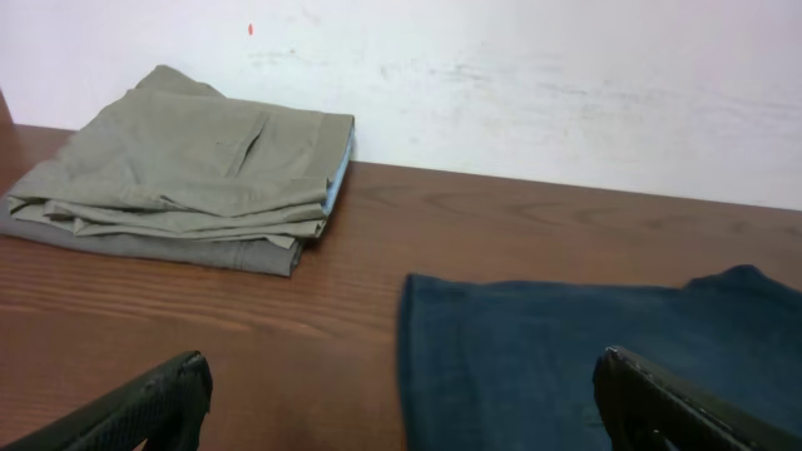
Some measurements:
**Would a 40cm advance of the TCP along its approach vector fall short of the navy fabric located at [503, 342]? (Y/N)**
N

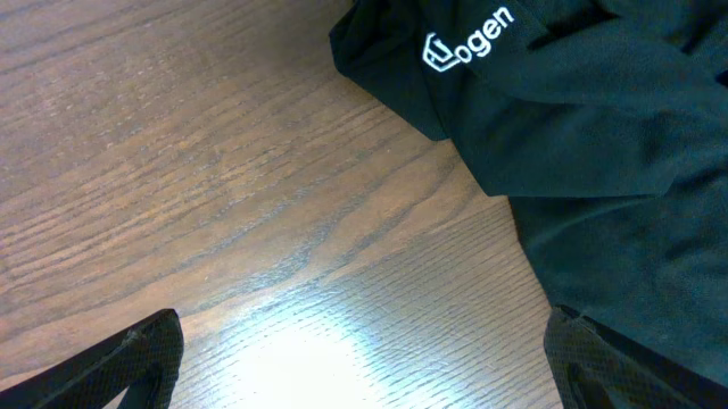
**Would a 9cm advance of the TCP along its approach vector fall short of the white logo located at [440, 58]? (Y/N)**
Y

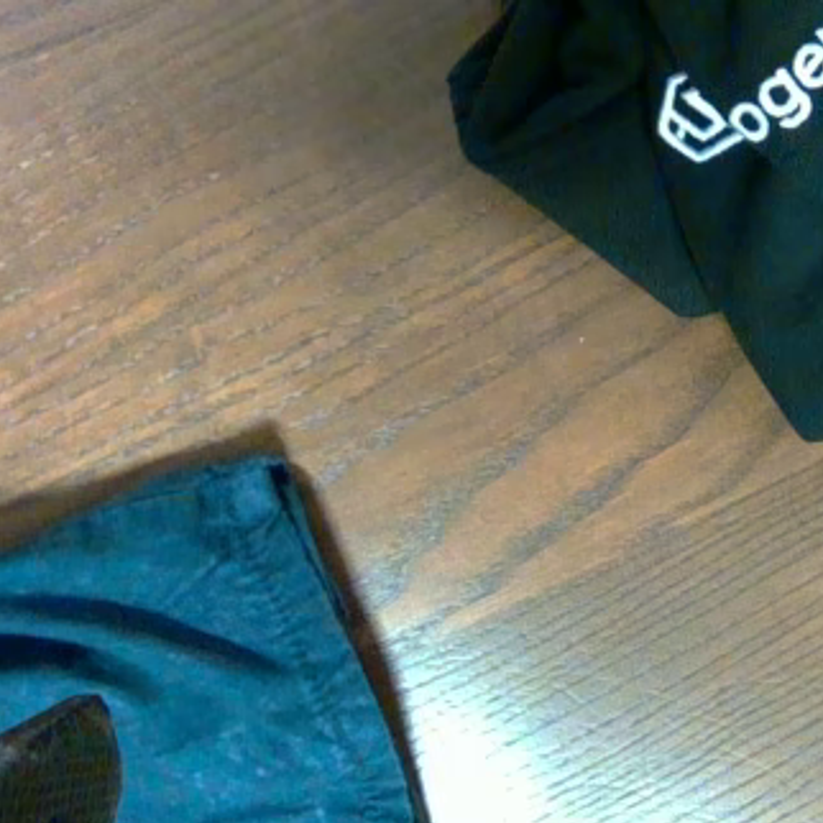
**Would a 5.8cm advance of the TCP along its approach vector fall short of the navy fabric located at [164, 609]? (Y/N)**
Y

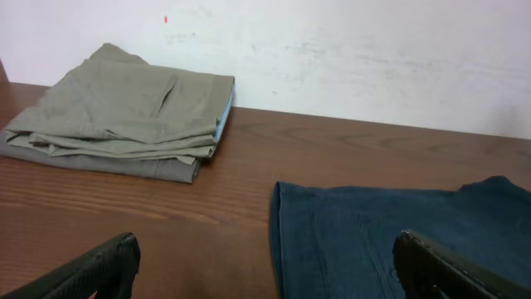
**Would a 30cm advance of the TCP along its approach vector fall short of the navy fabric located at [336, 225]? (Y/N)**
N

